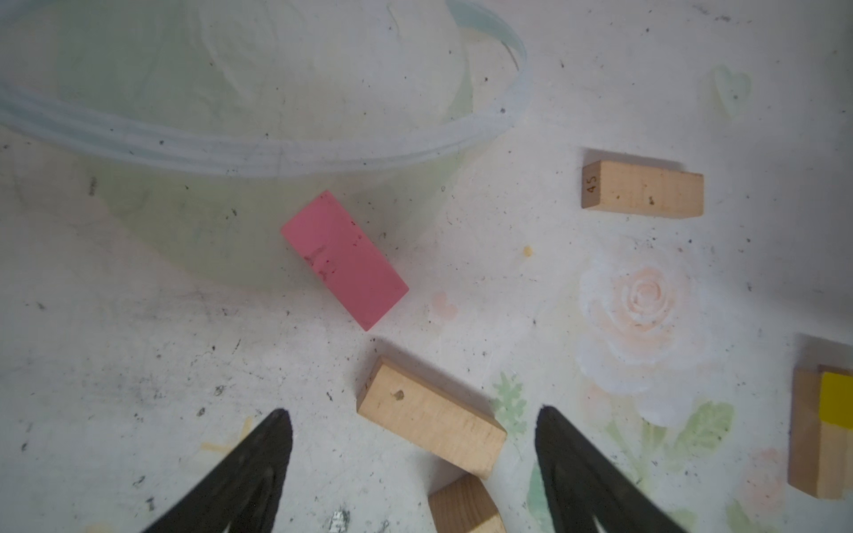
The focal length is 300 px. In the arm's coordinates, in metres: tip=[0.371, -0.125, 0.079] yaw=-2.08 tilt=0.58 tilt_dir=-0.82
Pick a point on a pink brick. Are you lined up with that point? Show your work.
Pink brick: pixel (343, 260)
Where the gripper would land: (392, 379)
Gap right in the picture: about -0.024 m
Gap up in the picture: about 0.053 m
Picture right, in the arm's axes = (cos(yaw), sin(yaw)) = (cos(-2.08), sin(-2.08)) = (-0.487, -0.873)
Picture up, in the arm's axes = (-sin(yaw), cos(yaw)) = (0.873, -0.487)
Move = gap right * picture right + gap up * picture up = -0.024 * (-0.487, -0.873) + 0.053 * (0.873, -0.487) = (0.058, -0.005) m
Goal = tip + move = (0.371, -0.125) + (0.058, -0.005) = (0.429, -0.130) m
Distance to move = sqrt(0.058^2 + (-0.005)^2) = 0.058 m
Lined up (within 0.02 m)? 0.058 >= 0.02, so no
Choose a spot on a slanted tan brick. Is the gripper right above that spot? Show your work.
Slanted tan brick: pixel (429, 427)
Where the gripper would land: (392, 379)
Gap right in the picture: about 0.019 m
Gap up in the picture: about -0.023 m
Picture right, in the arm's axes = (cos(yaw), sin(yaw)) = (cos(-2.08), sin(-2.08)) = (-0.487, -0.873)
Picture up, in the arm's axes = (-sin(yaw), cos(yaw)) = (0.873, -0.487)
Move = gap right * picture right + gap up * picture up = 0.019 * (-0.487, -0.873) + (-0.023) * (0.873, -0.487) = (-0.029, -0.005) m
Goal = tip + move = (0.371, -0.125) + (-0.029, -0.005) = (0.342, -0.130) m
Distance to move = sqrt((-0.029)^2 + (-0.005)^2) = 0.029 m
Lined up (within 0.02 m)? 0.029 >= 0.02, so no
